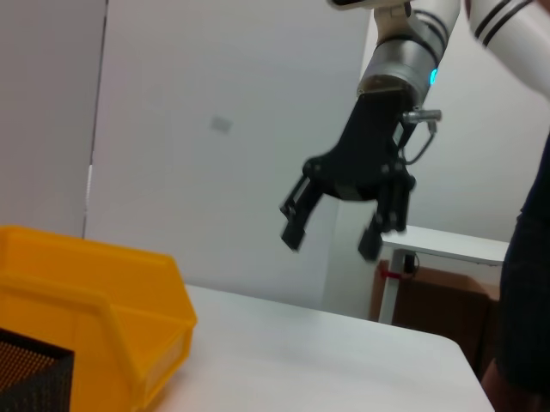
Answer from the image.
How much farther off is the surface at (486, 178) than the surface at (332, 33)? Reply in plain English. Along the optical axis, the surface at (486, 178) lies beyond the surface at (332, 33) by 175.8cm.
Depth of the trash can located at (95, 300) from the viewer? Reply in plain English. Relative to the camera, the trash can located at (95, 300) sits at a depth of 39.1cm.
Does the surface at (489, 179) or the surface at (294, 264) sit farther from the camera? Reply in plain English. As for the surface at (489, 179) and the surface at (294, 264), the farther away is the surface at (489, 179).
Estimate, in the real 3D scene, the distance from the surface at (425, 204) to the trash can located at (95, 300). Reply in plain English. A straight line from the surface at (425, 204) to the trash can located at (95, 300) would be 233.2cm long.
